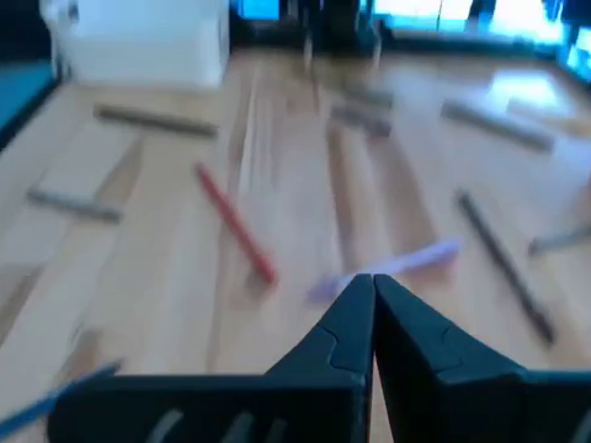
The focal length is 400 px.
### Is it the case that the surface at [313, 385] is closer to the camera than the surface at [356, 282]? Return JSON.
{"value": true}

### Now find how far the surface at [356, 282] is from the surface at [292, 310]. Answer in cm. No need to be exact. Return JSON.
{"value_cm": 19}

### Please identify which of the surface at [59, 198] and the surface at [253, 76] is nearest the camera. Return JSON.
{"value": "surface at [59, 198]"}

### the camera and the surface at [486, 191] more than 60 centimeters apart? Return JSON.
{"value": false}

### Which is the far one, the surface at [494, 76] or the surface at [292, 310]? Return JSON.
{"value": "surface at [494, 76]"}

